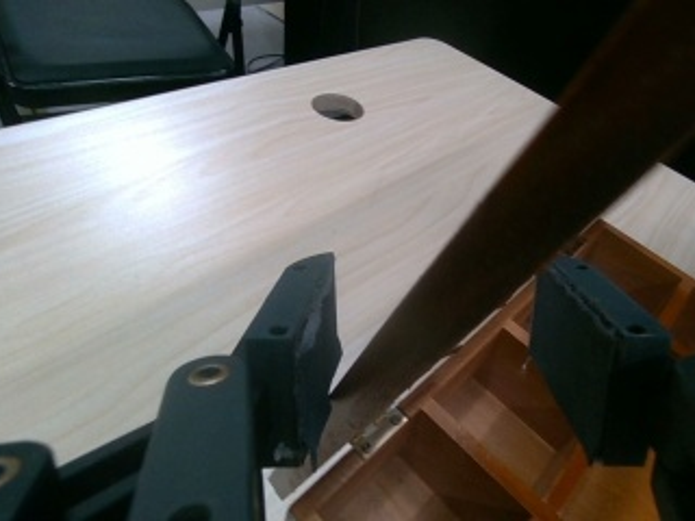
I'd like the distance from the camera to the table at [150, 183]. Use cm.
33.7 cm
How far back from the lens is the spot at [116, 376] (cm)?
23.7 cm
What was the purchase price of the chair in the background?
The price of the chair cannot be determined from the photo.
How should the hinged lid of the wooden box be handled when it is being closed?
Lower it slowly and gently.
Guess how far the spot at [203, 183] is from the lens. Use cm.
34.5 cm
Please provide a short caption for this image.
Gripper over an open compartmented wooden box
Depth estimate for the spot at [296, 231], please. Use cm.
32.5 cm
